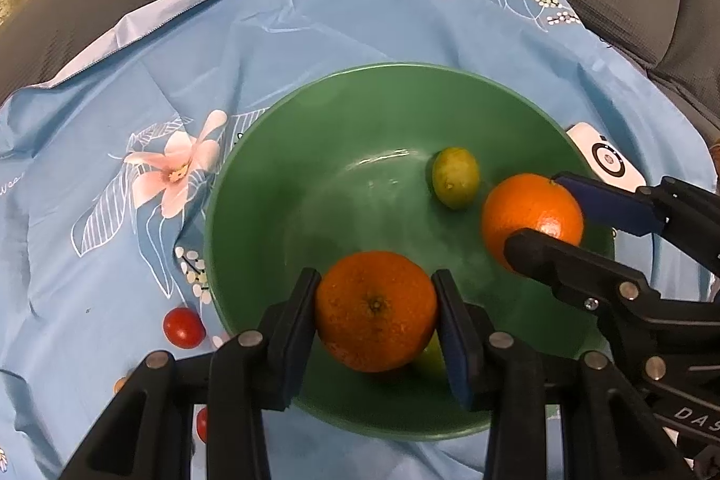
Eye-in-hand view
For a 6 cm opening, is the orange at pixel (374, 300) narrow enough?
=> yep
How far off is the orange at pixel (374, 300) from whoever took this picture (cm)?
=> 9
